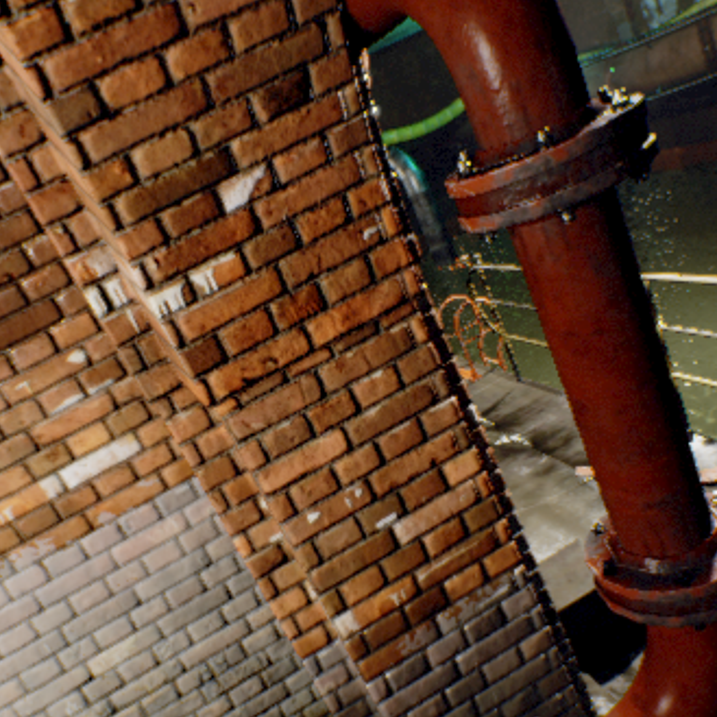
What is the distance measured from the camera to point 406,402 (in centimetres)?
212

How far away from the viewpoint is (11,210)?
2.14 m

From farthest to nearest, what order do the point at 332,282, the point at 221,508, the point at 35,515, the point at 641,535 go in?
the point at 35,515 → the point at 221,508 → the point at 332,282 → the point at 641,535

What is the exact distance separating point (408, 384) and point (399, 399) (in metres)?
0.05

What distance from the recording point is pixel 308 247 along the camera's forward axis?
1.88m

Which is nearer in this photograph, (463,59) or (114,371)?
(463,59)

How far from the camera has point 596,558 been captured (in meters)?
1.77

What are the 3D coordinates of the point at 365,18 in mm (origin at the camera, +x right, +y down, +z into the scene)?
(6, -775, 1681)

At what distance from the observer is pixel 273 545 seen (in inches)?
92.5

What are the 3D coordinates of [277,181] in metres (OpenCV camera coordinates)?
(-0.21, -0.44, 1.79)

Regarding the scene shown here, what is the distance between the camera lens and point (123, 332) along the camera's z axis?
2025mm

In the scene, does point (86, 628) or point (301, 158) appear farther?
point (86, 628)

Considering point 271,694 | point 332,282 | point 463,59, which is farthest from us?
point 271,694

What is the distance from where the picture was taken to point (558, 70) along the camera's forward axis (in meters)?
1.34

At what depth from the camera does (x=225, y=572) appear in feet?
8.95

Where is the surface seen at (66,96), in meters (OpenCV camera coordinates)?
(-0.61, -0.54, 1.46)

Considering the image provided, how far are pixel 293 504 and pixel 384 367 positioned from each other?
49cm

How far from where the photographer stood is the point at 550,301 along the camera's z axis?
1.50 m

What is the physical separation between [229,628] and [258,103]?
2.06 meters

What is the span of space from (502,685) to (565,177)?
1.84 m

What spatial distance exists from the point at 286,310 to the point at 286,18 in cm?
69

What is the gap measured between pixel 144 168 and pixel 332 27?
0.54 metres

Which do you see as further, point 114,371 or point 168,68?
point 114,371
